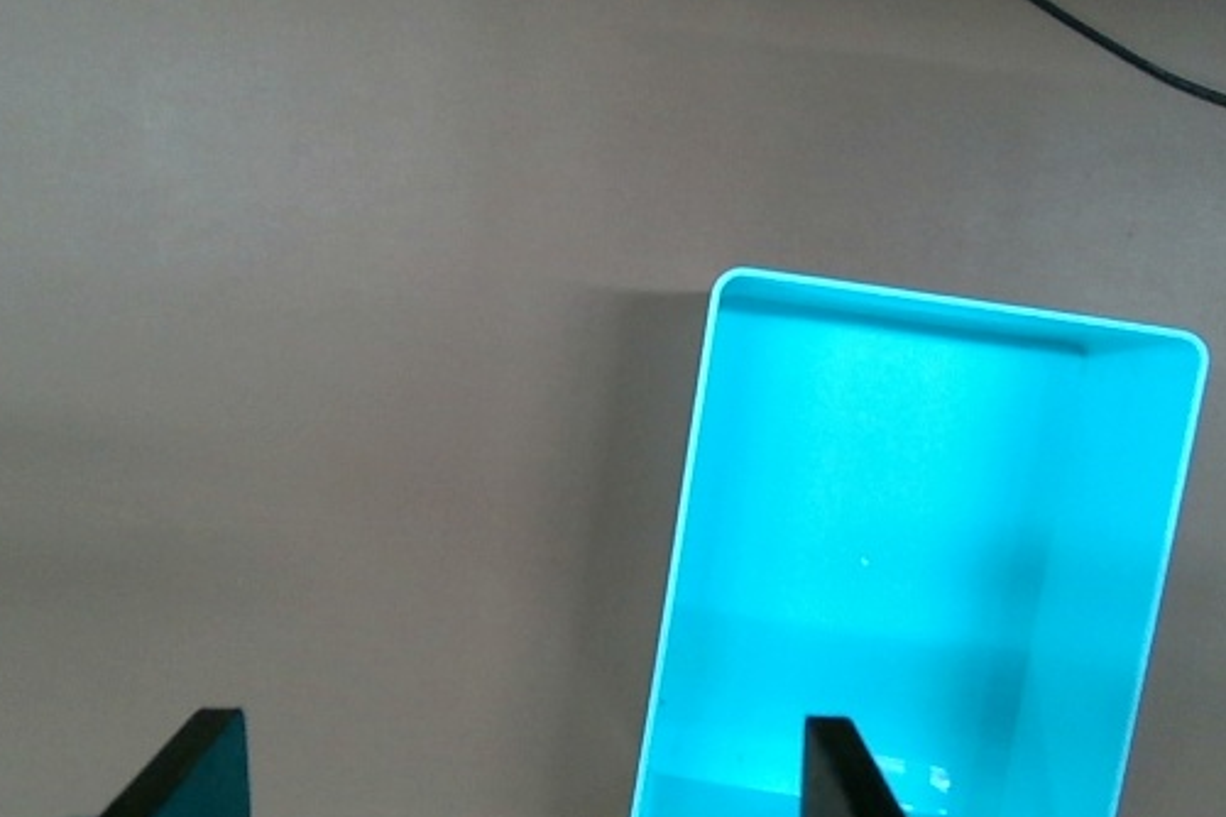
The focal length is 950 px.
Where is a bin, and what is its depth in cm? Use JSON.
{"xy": [923, 583], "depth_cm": 55.3}
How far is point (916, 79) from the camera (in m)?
0.53
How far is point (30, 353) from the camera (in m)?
0.56
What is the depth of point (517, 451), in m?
0.56
